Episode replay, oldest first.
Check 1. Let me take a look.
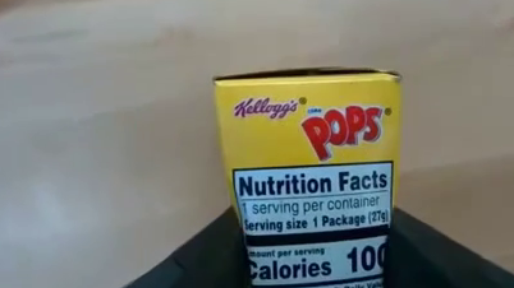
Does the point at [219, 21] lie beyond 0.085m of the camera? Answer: Yes
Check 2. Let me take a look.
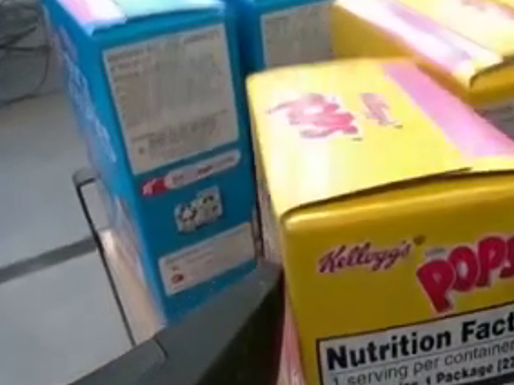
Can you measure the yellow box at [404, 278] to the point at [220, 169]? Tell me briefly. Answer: ~0.132m
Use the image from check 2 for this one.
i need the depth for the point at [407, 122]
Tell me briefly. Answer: 0.098m, roughly.
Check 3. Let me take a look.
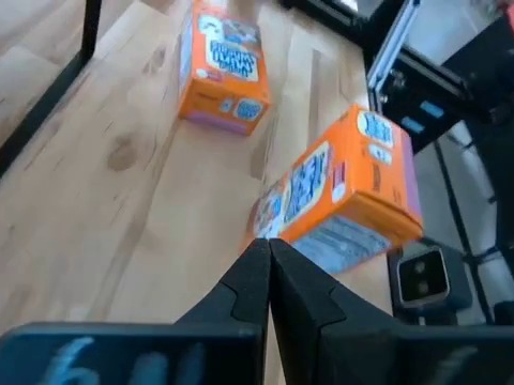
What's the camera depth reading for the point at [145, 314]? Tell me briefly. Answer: Around 0.199m.
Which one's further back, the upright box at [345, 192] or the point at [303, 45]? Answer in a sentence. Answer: The farther one is the point at [303, 45].
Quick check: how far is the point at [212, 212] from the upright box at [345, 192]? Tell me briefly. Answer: approx 0.127m
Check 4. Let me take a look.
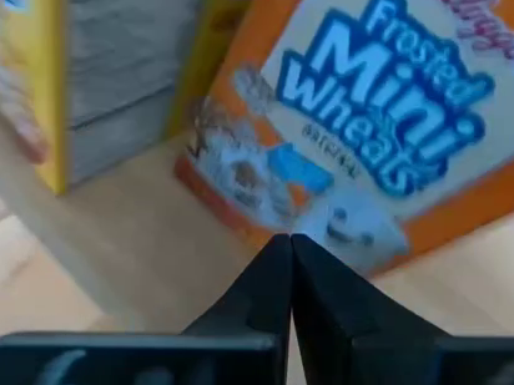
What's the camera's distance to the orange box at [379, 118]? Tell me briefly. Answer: Close to 0.088m.
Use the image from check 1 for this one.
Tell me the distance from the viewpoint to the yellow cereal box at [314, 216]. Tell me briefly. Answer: Close to 0.087m.
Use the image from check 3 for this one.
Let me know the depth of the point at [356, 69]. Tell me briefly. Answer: Estimated at 0.526m.
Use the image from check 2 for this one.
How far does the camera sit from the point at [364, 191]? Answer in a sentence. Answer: That's 0.082m.
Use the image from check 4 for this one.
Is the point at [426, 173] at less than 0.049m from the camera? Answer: No
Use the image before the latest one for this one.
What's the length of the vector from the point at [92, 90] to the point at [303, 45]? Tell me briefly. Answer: Looks like 0.319m.
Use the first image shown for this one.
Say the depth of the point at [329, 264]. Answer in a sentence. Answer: I'd estimate 0.088m.
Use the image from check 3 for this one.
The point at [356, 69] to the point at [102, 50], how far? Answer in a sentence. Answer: My estimate is 0.370m.
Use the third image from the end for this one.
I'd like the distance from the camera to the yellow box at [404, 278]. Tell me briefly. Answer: Approximately 0.084m.
